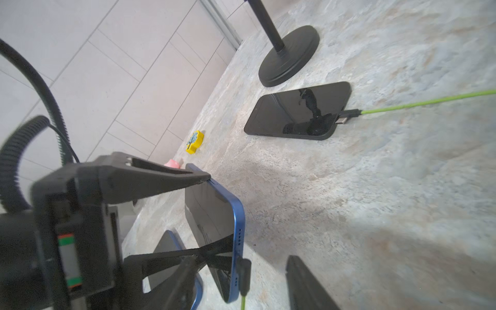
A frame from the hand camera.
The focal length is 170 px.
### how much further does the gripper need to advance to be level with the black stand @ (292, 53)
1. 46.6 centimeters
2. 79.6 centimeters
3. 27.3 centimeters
3

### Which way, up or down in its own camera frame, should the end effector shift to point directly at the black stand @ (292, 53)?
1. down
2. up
2

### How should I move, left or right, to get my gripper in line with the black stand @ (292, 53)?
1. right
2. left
1

